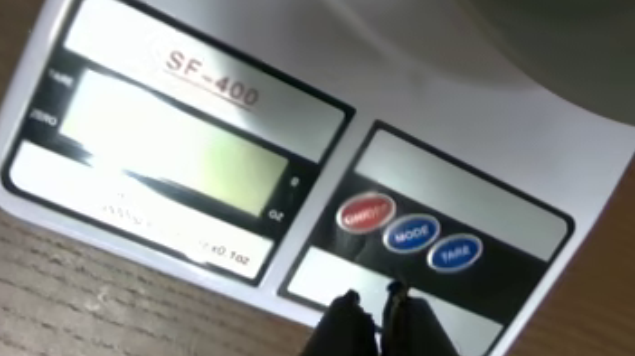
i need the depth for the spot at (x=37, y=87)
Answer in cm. 13.9 cm or so.
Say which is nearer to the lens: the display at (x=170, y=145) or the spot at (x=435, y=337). The spot at (x=435, y=337).
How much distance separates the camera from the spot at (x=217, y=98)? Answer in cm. I'd say 14.3 cm.
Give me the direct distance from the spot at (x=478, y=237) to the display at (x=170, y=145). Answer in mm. roughly 85 mm
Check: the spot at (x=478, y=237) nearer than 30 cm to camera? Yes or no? yes
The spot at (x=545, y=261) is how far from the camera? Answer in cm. The depth is 16.7 cm.
